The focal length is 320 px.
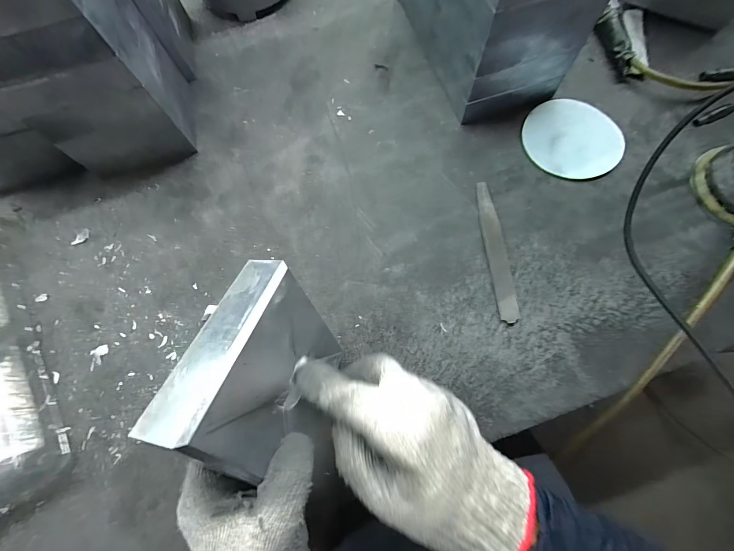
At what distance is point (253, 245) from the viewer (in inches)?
14.87

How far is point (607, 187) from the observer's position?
38.3 cm

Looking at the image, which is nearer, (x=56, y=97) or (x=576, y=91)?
(x=56, y=97)

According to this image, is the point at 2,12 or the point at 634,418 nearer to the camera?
the point at 2,12

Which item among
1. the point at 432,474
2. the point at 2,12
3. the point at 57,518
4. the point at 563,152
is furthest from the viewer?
the point at 563,152

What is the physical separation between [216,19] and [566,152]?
560 millimetres

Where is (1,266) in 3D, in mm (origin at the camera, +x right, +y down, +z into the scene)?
(-438, -10, 384)

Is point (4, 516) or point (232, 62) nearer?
point (4, 516)

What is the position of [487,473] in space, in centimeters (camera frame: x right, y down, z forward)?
(8.0, 13.2, 21.5)

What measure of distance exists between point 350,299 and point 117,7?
38.5 centimetres

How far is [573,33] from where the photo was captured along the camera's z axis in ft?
1.13

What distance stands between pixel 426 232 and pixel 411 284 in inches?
2.66

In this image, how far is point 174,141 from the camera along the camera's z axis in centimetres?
39.8

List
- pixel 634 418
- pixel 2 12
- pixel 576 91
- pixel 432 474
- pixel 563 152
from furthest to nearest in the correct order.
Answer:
1. pixel 634 418
2. pixel 576 91
3. pixel 563 152
4. pixel 2 12
5. pixel 432 474

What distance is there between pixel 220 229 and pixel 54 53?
20.1cm

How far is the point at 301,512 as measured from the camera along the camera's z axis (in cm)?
21.3

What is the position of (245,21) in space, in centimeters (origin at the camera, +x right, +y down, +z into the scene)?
(-19.0, -39.8, 50.3)

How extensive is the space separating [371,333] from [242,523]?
0.19 meters

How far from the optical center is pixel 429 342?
336mm

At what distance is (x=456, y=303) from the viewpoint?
345mm

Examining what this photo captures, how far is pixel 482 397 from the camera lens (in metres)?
0.32

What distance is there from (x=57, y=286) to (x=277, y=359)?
1.128 feet

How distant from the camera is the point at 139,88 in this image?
33.1 cm
